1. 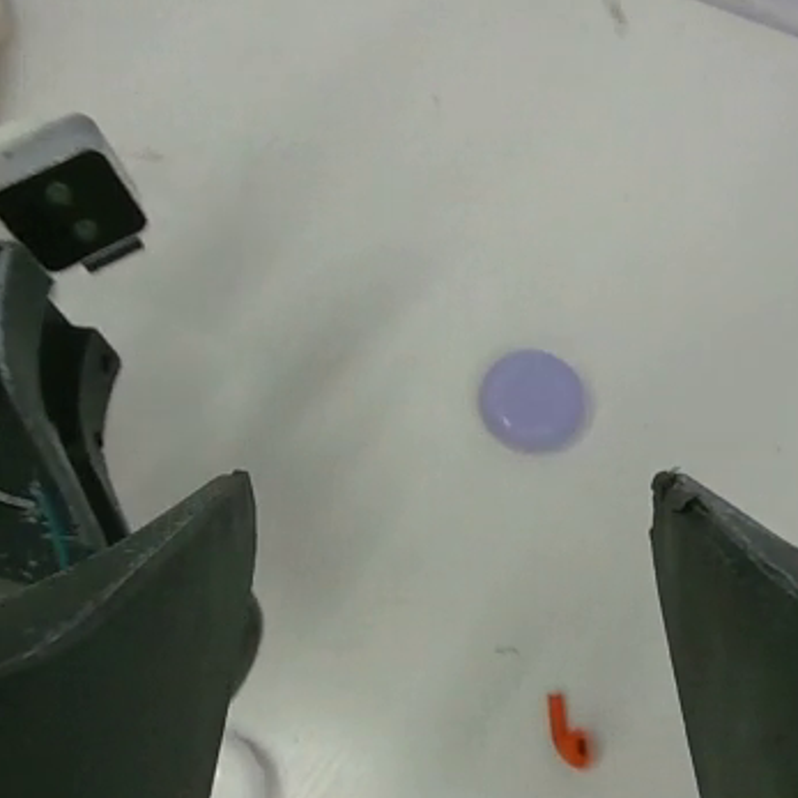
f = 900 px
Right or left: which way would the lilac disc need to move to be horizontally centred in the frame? left
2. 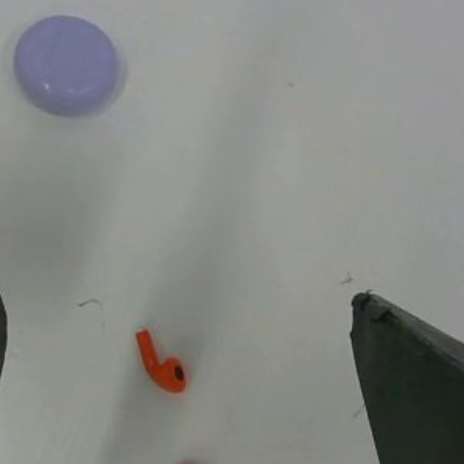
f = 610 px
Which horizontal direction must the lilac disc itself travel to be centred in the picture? right
